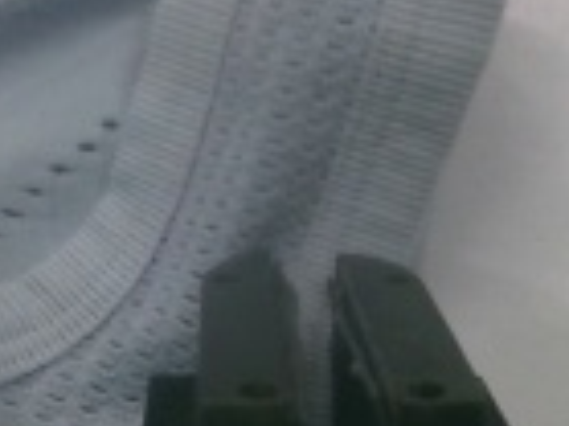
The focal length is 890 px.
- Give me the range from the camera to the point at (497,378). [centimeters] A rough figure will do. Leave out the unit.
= 12
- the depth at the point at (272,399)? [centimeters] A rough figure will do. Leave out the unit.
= 7
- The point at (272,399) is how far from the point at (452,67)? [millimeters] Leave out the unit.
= 52
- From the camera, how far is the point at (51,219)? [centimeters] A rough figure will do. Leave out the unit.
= 12
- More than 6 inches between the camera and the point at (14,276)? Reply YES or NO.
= NO
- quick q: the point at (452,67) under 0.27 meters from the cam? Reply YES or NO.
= YES
